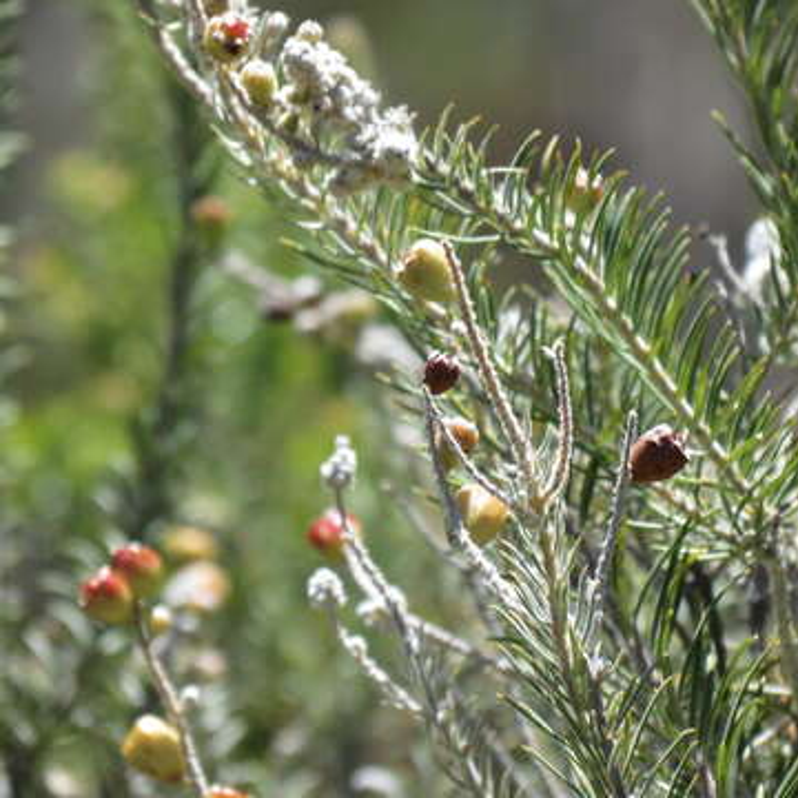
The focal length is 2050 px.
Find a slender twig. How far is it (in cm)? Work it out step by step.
Location: (495, 382)
Opposite edges: (444, 244), (537, 502)
Size in pixels = √((537 − 444)² + (502 − 244)²) = 274 px
Actual size ≈ 2.8 cm
Depth = focal length × actual size ÷ size in pixels = 2050 × 2.8 ÷ 274 = 20.9 cm
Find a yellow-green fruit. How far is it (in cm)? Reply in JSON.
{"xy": [428, 271], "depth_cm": 22.9}
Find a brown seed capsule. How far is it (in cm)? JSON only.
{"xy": [657, 455], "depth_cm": 22.0}
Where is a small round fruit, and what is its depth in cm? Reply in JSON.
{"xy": [154, 750], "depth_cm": 25.8}
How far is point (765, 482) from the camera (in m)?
0.244
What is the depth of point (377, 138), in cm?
22.1
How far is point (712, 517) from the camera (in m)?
0.243
